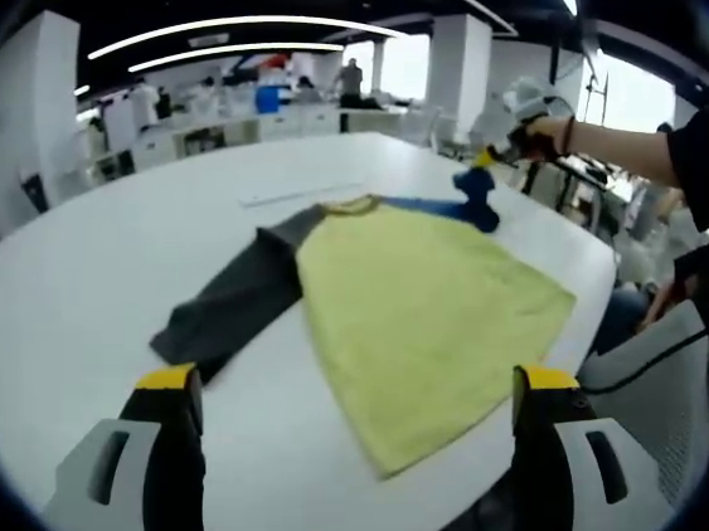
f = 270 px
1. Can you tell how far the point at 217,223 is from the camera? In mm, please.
Estimated at 446 millimetres.
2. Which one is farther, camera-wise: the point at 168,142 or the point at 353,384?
The farther one is the point at 168,142.
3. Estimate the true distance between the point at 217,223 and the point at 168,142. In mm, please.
1999 millimetres
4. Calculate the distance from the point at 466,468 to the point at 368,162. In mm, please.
Close to 786 millimetres.
